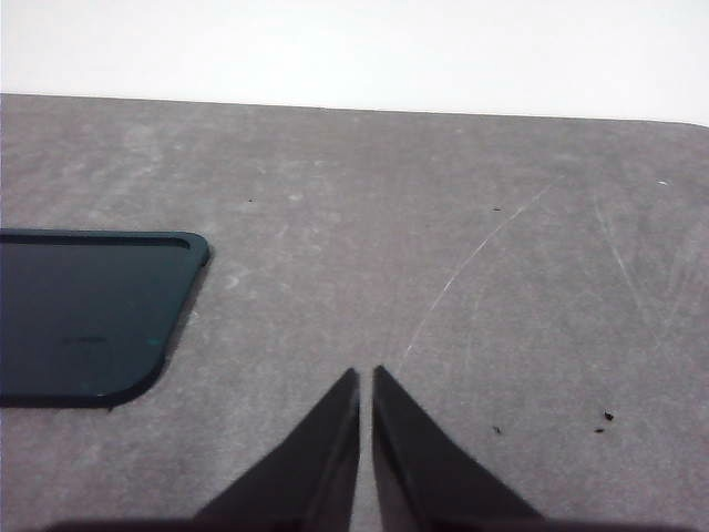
Q: Does the surface at (230, 313) lie farther from the camera than the surface at (266, 228)?
[a] No [b] Yes
A: a
Q: Does the surface at (74, 458) lie farther from the camera than the surface at (526, 277)?
[a] Yes [b] No
A: b
Q: What depth would a depth sensor at the camera report for the surface at (581, 176)?
[a] 54 cm [b] 110 cm
A: a
Q: Checking: how far is the surface at (345, 169) from the surface at (230, 313)?
[a] 25 cm [b] 13 cm
A: a
Q: How far is the surface at (238, 144) from me, looking through this camera?
[a] 137 cm [b] 57 cm [c] 88 cm [d] 214 cm
A: b
Q: Report the point-to-point distance between the surface at (581, 176) and the surface at (266, 228).
[a] 4 cm [b] 17 cm [c] 35 cm [d] 9 cm
A: c
